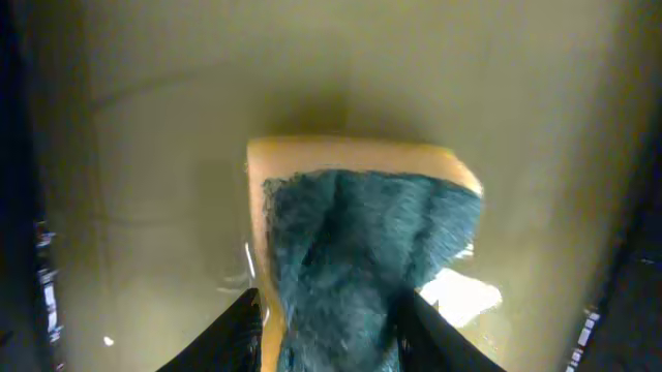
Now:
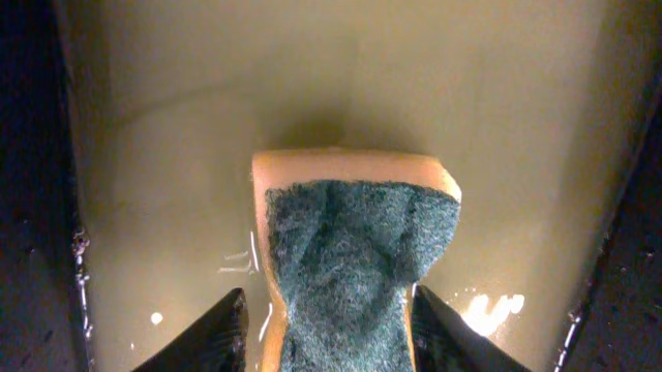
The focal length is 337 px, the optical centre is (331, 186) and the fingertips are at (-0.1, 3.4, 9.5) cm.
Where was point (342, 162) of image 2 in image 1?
[350, 151]
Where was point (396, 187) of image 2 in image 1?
[412, 179]
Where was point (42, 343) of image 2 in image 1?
[1, 344]
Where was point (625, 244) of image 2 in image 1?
[648, 236]
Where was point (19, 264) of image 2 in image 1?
out of view
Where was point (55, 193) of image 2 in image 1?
[13, 173]
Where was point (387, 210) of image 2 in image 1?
[402, 205]
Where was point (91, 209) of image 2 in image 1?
[57, 203]
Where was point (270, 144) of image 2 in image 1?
[266, 131]
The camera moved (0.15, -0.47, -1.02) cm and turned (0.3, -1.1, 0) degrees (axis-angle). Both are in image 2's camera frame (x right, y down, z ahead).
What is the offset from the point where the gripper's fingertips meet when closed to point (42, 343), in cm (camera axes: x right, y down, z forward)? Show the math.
Match in image 1: (1, 344)
Lens distortion: small
Corrected for the turn = (1, 344) rotated by (-0.3, 1.1, 0) degrees = (13, 343)
Disparity in x = 13 - 42 = -29 px
Pixels from centre = 13 - 331 = -318 px
Depth = (focal length * move right - pixels from centre * move ahead) / disparity = (337 * 0.15 - (-318) * (-1.02)) / (-29) = (50.55 - 324.36) / (-29) = -273.81 / (-29) = 9.4 cm
Right of the camera = (x - centre x) * depth / focal length = (42 - 331) * 9.4 / 337 = -8.1 cm
Down from the camera = (y - centre y) * depth / focal length = (343 - 186) * 9.4 / 337 = 4.4 cm
Offset = (right, down, depth) - fingertips = (-8.1, 4.4, 9.4) - (-0.1, 3.4, 9.5) = (-8.0, 1.0, -0.1) cm
Would the fingertips close on that exact spot? no
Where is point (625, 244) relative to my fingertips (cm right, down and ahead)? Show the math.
Match in image 1: (648, 236)
Lens distortion: small
Corrected for the turn = (648, 236) rotated by (-0.3, 1.1, 0) degrees = (661, 239)
Disparity in x = 661 - 625 = 36 px
Pixels from centre = 661 - 331 = 330 px
Depth = (focal length * move right - pixels from centre * move ahead) / disparity = (337 * 0.15 - 330 * (-1.02)) / 36 = (50.55 - (-336.6)) / 36 = 387.15 / 36 = 10.8 cm
Right of the camera ≈ 9.6 cm
Down from the camera ≈ 1.9 cm
Offset = (right, down, depth) - fingertips = (9.6, 1.9, 10.8) - (-0.1, 3.4, 9.5) = (9.7, -1.5, 1.3) cm
Would the fingertips close on that exact spot? no
